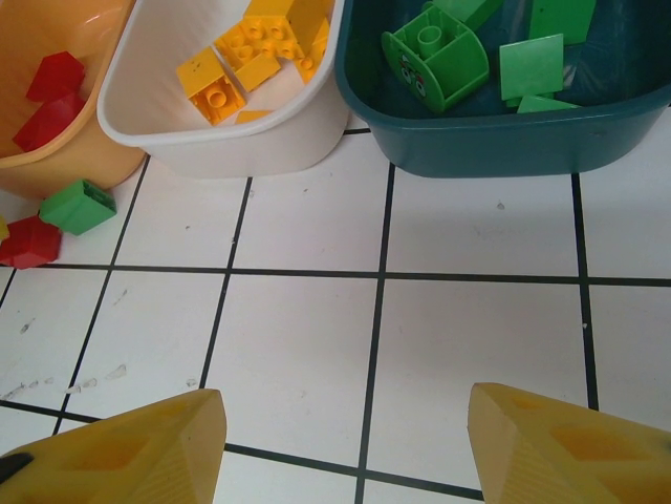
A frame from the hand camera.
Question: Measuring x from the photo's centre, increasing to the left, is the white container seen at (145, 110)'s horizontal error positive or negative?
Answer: positive

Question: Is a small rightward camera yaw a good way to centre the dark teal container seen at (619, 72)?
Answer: yes

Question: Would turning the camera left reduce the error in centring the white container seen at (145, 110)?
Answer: yes

